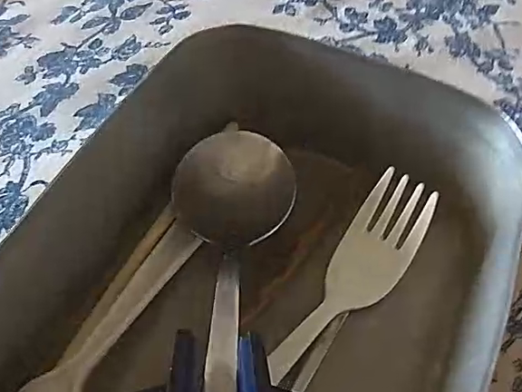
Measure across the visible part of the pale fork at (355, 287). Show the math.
Real size ≈ 2.0 cm
Edge pixels: (326, 269), (378, 301)
Size in the image = √((378 - 326)² + (301 - 269)²) = 61 px
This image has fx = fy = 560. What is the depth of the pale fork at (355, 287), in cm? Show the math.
Distance from the camera = focal length × real size / size in the image = 560 × 2.0 / 61 = 18.4 cm
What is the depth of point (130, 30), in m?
0.283
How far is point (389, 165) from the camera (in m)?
0.198
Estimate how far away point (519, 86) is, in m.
0.251
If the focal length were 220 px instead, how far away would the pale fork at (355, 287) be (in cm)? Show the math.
Distance from the camera = focal length × real size / size in the image = 220 × 2.0 / 61 = 7.2 cm
